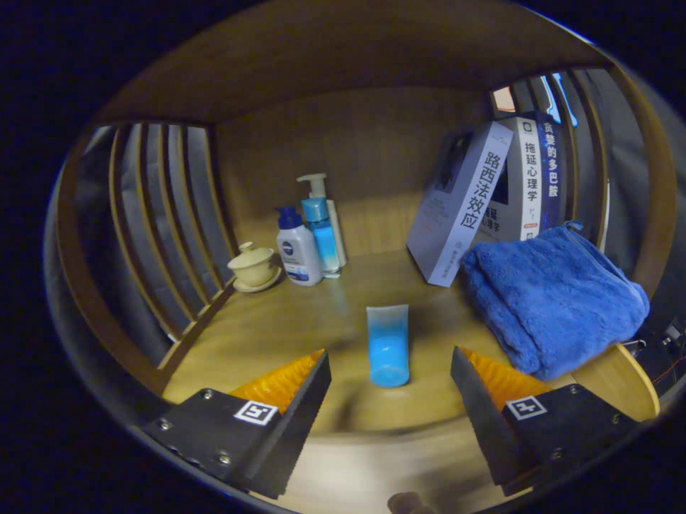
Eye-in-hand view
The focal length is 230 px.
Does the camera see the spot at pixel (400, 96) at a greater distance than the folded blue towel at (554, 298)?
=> Yep
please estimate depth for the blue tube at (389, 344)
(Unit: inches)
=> 6.9 inches
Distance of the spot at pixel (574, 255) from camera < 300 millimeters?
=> Yep
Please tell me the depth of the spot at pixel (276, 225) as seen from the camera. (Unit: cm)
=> 42.4 centimeters
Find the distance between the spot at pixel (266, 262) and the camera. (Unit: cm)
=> 36.2 centimeters
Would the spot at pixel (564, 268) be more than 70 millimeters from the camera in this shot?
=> Yep
